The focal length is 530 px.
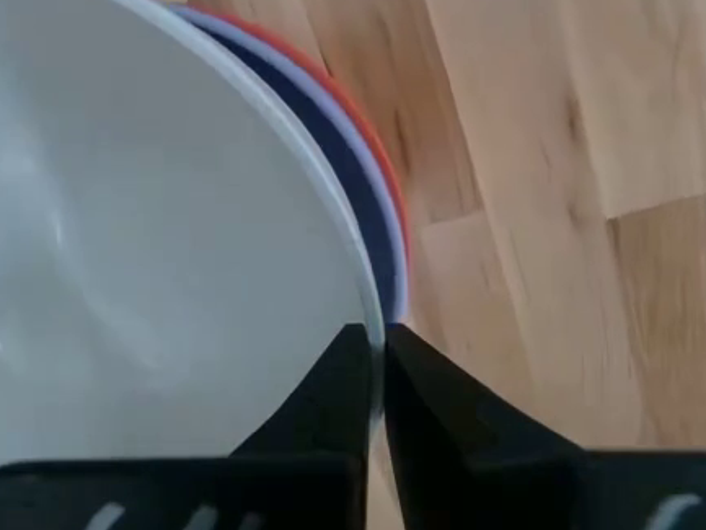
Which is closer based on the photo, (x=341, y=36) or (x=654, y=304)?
(x=341, y=36)

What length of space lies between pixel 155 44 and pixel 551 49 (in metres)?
0.155

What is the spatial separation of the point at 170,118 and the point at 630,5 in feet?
0.560

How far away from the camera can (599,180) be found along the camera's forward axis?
0.709 feet

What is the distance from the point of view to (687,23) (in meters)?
0.192

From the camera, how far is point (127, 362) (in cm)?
14.9

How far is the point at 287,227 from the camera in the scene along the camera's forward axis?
11.8cm

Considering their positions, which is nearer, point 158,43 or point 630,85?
point 158,43

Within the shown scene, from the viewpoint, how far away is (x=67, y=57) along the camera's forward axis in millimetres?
109

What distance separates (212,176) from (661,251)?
0.625ft

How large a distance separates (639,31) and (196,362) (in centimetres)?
19.1

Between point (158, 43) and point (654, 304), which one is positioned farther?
point (654, 304)

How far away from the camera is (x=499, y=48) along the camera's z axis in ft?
0.664

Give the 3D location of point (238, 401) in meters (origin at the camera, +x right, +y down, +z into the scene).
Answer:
(-0.031, 0.036, 0.141)

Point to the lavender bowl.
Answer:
(388,242)

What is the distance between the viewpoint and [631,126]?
0.207m

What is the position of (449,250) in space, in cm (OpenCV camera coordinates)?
(4.2, -0.7, 23.6)

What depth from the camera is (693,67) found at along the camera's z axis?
0.644ft
